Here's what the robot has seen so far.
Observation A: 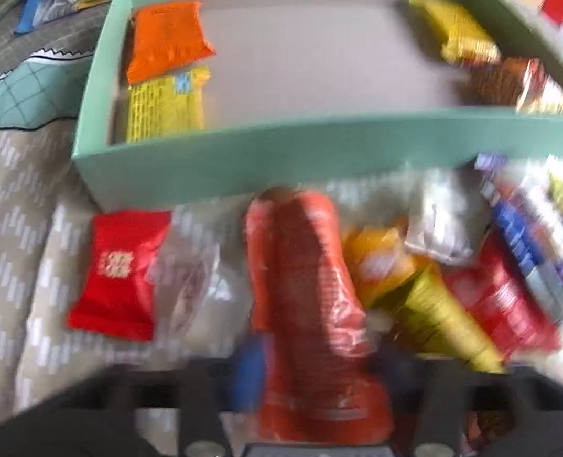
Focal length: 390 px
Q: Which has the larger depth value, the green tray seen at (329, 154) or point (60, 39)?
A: Point (60, 39).
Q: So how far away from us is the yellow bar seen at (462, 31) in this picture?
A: 0.318 m.
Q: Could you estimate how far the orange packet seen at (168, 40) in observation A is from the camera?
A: 0.280 m.
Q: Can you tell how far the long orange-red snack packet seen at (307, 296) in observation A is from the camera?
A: 0.149 m.
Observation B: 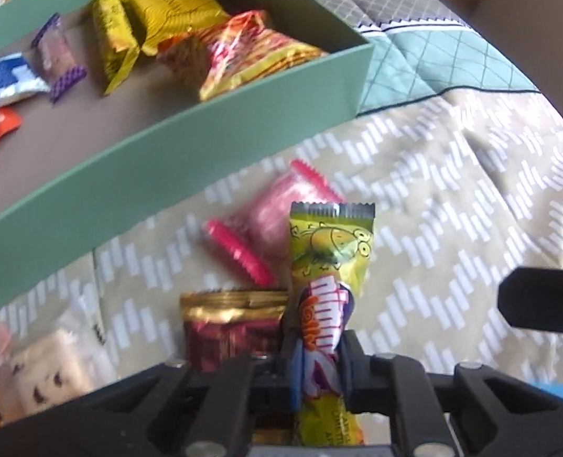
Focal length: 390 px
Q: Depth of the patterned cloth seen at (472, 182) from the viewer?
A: 0.220 m.
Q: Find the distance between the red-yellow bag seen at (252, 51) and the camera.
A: 0.197 m.
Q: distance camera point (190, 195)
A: 0.207 m.
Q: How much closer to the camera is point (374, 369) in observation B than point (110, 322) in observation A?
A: 0.081 m.
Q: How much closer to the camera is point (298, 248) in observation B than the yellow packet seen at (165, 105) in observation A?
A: 0.085 m.
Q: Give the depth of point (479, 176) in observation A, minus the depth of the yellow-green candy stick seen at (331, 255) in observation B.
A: 0.102 m.
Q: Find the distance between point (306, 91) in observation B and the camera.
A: 0.191 m.
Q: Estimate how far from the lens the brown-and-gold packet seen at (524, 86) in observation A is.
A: 0.249 m.
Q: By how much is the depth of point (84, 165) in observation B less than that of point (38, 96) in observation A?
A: 0.133 m.
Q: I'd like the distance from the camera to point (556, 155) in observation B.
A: 0.232 m.
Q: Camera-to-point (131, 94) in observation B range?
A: 0.238 m.
